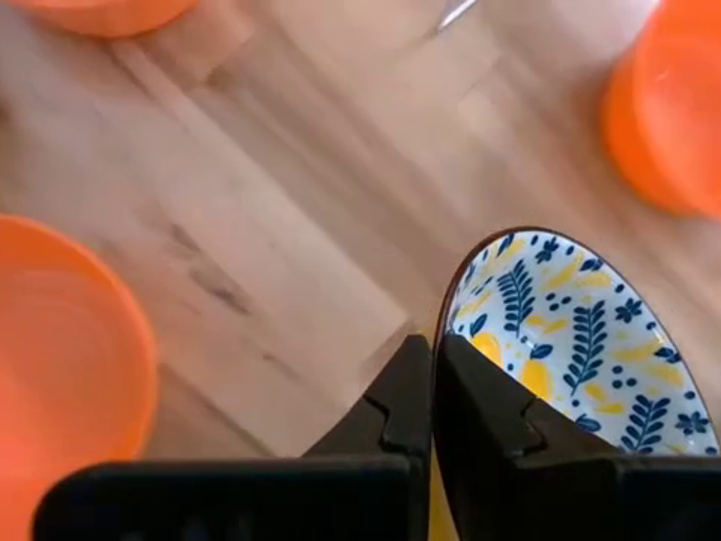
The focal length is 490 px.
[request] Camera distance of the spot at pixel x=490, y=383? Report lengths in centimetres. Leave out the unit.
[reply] 7.8
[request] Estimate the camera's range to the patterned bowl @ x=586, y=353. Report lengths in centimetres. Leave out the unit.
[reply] 14.9
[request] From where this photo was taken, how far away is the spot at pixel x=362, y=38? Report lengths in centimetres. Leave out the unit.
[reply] 23.2
